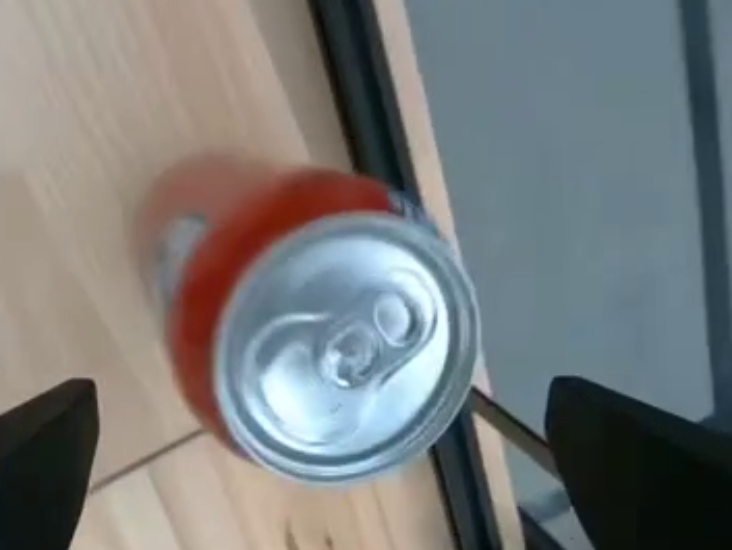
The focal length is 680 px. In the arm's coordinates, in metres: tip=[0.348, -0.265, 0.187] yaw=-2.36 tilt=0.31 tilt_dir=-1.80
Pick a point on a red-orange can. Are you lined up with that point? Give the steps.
Red-orange can: at (305, 279)
Going straight down, the gripper lands at: (294, 362)
Error right in the image ≈ 0.001 m
Error up in the image ≈ 0.017 m
Image right, in the arm's axes = (cos(yaw), sin(yaw)) = (cos(-2.36), sin(-2.36)) = (-0.710, -0.704)
Image up, in the arm's axes = (-sin(yaw), cos(yaw)) = (0.704, -0.710)
Move = error right · image right + error up · image up = 0.001 · (-0.710, -0.704) + 0.017 · (0.704, -0.710) = (0.011, -0.013) m
Target = tip + move = (0.348, -0.265) + (0.011, -0.013) = (0.359, -0.278) m
Length of the move = √(0.011² + (-0.013)²) = 0.017 m
Lined up (within 0.02 m)? 0.017 < 0.02, so yes
